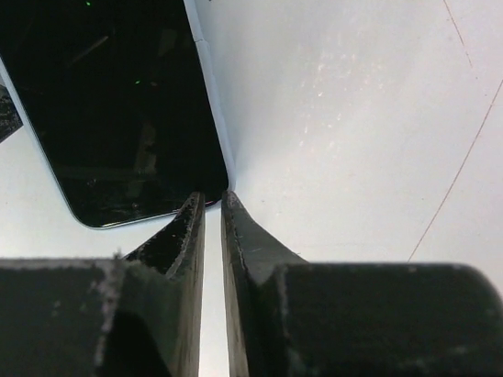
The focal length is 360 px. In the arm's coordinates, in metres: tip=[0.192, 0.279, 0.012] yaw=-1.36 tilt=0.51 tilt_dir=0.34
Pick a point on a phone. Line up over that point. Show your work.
Phone: at (83, 14)
Going straight down, the gripper lands at: (212, 198)
Gap right in the picture: about -0.044 m
Gap up in the picture: about 0.072 m
Picture right, in the arm's axes = (cos(yaw), sin(yaw)) = (cos(-1.36), sin(-1.36)) = (0.209, -0.978)
Picture up, in the arm's axes = (-sin(yaw), cos(yaw)) = (0.978, 0.209)
Move = gap right * picture right + gap up * picture up = -0.044 * (0.209, -0.978) + 0.072 * (0.978, 0.209) = (0.061, 0.058) m
Target = tip + move = (0.192, 0.279) + (0.061, 0.058) = (0.253, 0.337) m
Distance to move = sqrt(0.061^2 + 0.058^2) = 0.084 m
Already lined up (within 0.02 m)? 0.084 >= 0.02, so no
